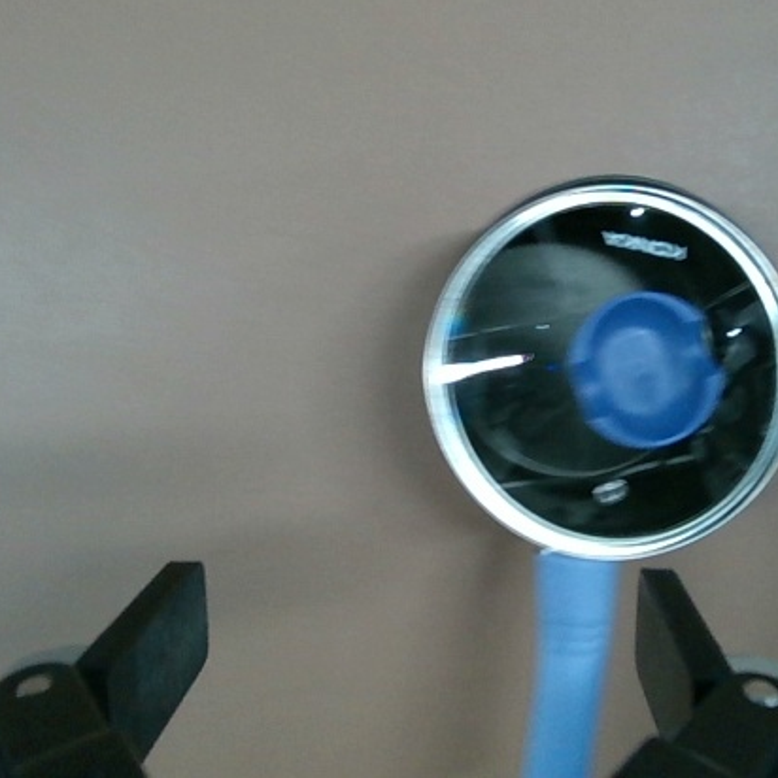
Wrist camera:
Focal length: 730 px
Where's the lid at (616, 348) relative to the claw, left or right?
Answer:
right
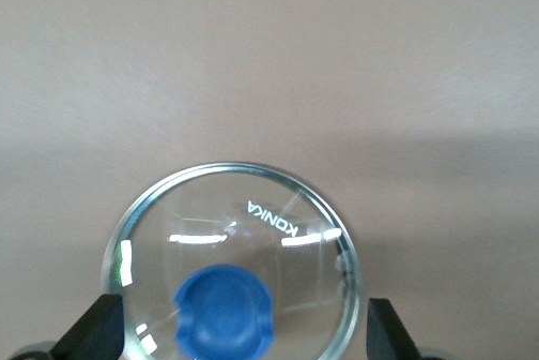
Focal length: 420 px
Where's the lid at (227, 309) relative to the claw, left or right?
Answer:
left
